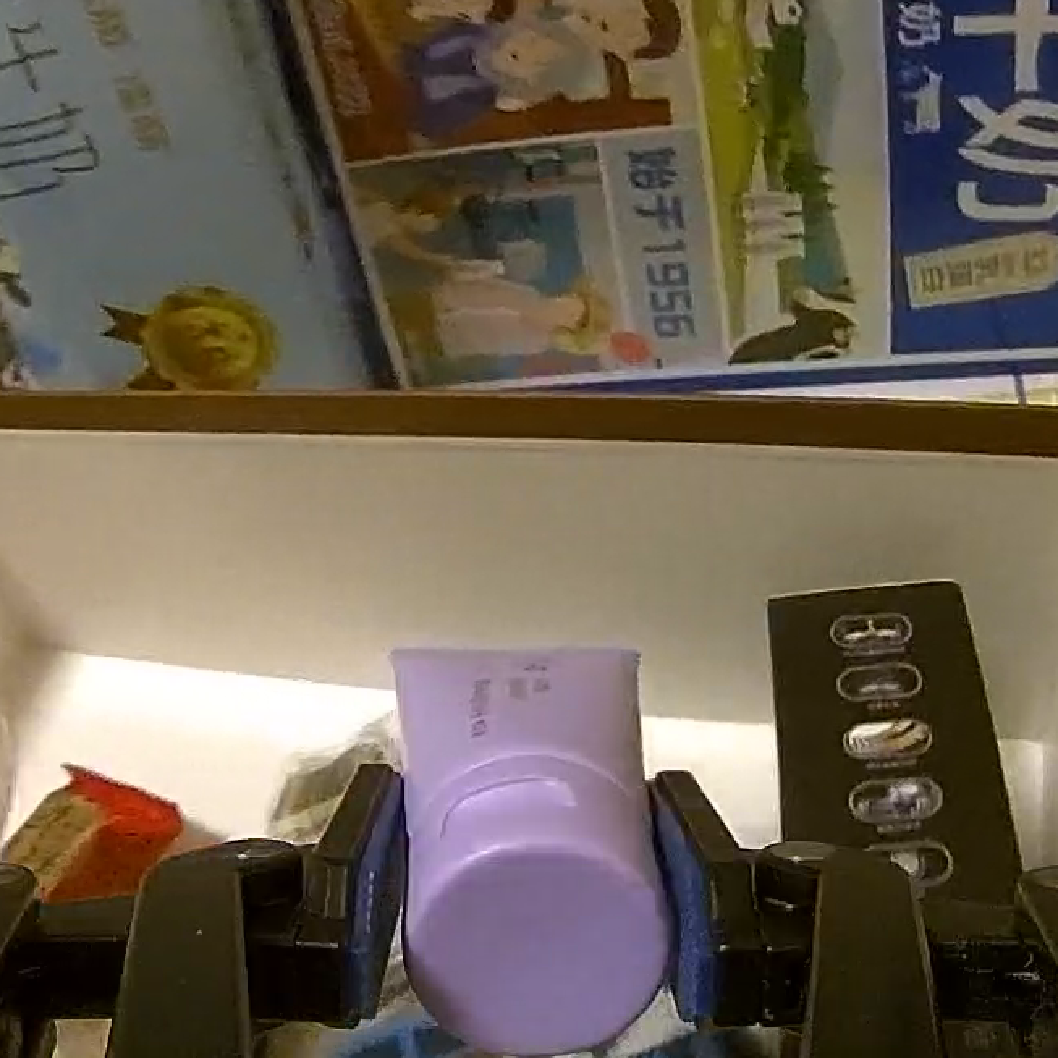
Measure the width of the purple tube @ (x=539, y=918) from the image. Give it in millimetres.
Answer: 24 millimetres
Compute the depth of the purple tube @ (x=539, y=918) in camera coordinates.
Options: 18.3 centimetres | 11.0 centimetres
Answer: 11.0 centimetres
